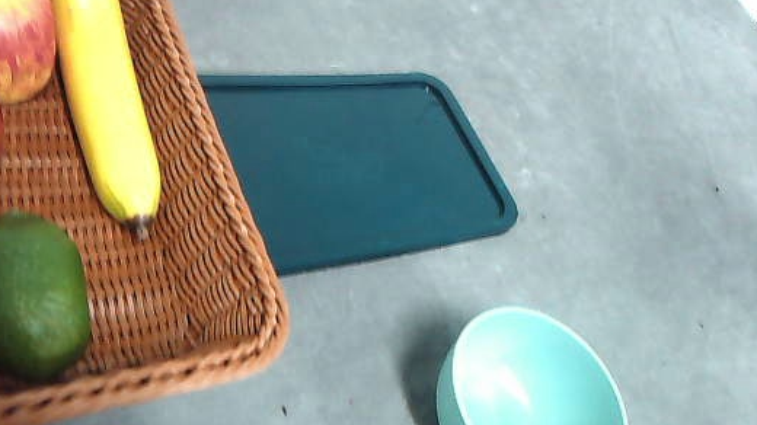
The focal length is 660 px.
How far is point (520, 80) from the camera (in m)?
0.636
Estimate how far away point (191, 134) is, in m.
0.377
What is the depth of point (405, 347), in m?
0.429
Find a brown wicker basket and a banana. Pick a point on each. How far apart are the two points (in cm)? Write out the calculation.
Brown wicker basket: pixel (189, 315), depth ≈ 37.3 cm
Banana: pixel (95, 63), depth ≈ 37.3 cm
Offset across the image ≈ 15.1 cm
Depth offset = 37.3 - 37.3 = 0.0 cm
Total distance = √(offset across the image² + depth offset²) = √(15.1² + 0.0²) = 15.1 cm
